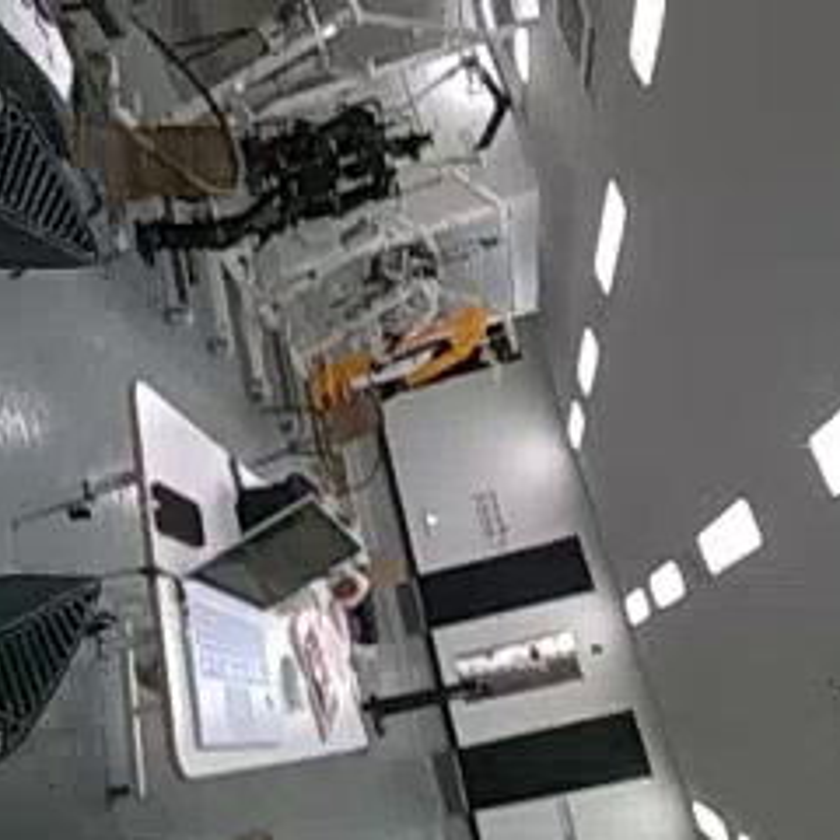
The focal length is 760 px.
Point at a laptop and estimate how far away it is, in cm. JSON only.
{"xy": [236, 698], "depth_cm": 119.4}
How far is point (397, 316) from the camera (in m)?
5.54
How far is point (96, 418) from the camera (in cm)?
265.5
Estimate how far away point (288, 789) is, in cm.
360.7
